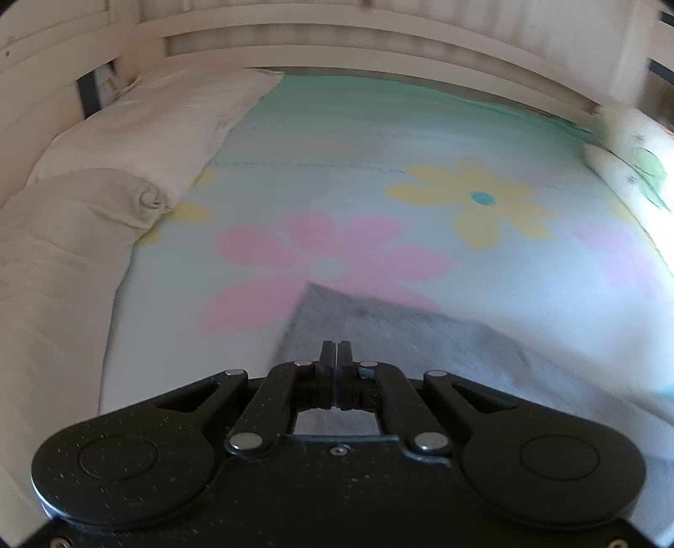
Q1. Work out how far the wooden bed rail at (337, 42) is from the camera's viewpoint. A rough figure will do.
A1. 30 inches

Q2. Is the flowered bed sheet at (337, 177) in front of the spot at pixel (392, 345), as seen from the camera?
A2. no

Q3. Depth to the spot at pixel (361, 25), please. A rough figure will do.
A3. 28 inches

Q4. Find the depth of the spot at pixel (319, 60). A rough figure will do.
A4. 32 inches

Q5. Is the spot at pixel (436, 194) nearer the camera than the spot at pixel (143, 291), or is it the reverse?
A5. the spot at pixel (143, 291)

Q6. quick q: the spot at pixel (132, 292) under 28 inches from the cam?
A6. yes

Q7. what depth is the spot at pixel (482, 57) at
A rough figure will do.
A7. 31 inches

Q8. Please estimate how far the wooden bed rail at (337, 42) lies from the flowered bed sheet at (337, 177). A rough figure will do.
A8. 24 inches

